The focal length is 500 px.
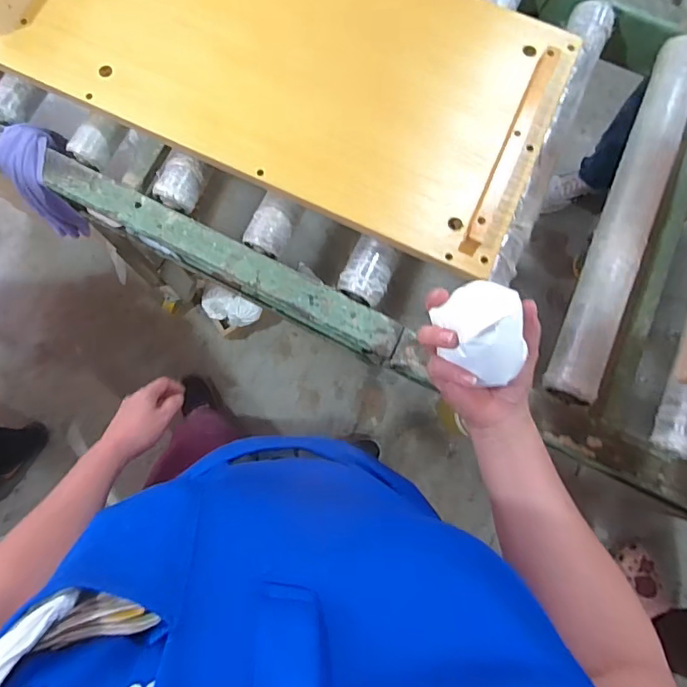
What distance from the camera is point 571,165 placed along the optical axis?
4.847ft

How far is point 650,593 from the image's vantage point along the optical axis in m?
1.343

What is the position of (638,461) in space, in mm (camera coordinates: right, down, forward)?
(353, 134, 681)

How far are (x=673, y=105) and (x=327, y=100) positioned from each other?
0.504 meters

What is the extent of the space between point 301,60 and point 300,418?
921 mm

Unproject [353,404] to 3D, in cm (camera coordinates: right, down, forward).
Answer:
(1.6, 14.6, 135.8)

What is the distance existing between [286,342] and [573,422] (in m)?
0.814

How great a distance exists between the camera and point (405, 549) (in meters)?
0.293

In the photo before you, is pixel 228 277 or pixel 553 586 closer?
pixel 553 586

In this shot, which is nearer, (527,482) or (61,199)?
(527,482)

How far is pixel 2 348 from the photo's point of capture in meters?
1.342

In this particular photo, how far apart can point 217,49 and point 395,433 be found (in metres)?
1.016

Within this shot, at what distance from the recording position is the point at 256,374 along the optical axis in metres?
1.367

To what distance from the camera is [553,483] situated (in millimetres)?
462

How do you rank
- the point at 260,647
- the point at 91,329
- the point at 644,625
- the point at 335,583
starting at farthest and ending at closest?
the point at 91,329, the point at 644,625, the point at 335,583, the point at 260,647

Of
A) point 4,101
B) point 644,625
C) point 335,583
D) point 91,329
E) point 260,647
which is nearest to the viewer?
point 260,647

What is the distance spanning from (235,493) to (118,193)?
20.50 inches

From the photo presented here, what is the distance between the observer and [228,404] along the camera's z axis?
4.517 feet

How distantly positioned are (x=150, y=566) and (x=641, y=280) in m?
0.735

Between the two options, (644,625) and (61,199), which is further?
(61,199)

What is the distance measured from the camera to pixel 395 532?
30.5 centimetres

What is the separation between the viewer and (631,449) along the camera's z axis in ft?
2.243

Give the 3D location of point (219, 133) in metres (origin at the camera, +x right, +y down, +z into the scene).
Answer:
(-0.174, -0.293, 0.645)
